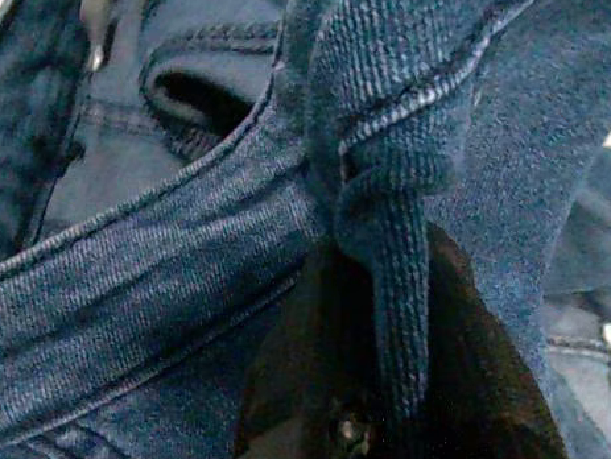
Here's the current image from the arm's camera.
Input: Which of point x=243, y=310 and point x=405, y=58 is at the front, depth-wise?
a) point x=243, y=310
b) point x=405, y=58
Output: b
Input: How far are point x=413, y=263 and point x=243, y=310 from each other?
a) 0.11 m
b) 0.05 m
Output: b
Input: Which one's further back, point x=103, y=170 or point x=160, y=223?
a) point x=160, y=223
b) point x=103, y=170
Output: b
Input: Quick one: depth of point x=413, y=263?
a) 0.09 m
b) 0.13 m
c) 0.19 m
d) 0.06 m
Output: d
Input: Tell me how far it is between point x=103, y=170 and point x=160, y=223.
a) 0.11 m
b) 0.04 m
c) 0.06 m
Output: c
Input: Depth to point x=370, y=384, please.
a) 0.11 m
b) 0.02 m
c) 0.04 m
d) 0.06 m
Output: d
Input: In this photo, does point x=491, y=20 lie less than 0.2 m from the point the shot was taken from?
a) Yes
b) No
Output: a
